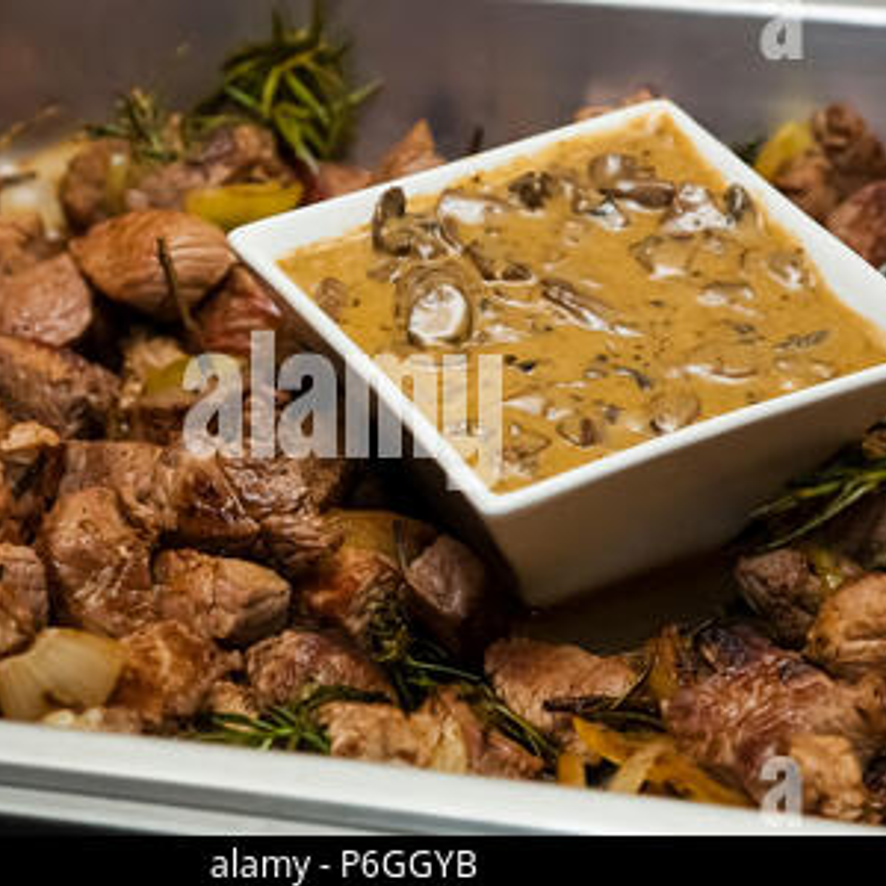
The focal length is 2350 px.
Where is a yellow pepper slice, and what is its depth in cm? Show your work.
Position in the image: (243, 202)
Edge pixels: (184, 208), (302, 196)
Size in pixels = √((302 - 184)² + (208 - 196)²) = 119 px
Real size ≈ 3.2 cm
Distance from the camera = focal length · real size / size in pixels = 2350 · 3.2 / 119 = 63.2 cm
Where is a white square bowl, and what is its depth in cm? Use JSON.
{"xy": [663, 468], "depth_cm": 52.0}
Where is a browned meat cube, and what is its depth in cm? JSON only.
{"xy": [769, 710], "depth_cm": 50.8}
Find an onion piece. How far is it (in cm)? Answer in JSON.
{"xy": [57, 674], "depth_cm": 50.6}
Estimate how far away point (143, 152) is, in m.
0.669
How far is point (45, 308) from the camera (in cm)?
60.8
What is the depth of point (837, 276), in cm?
56.1
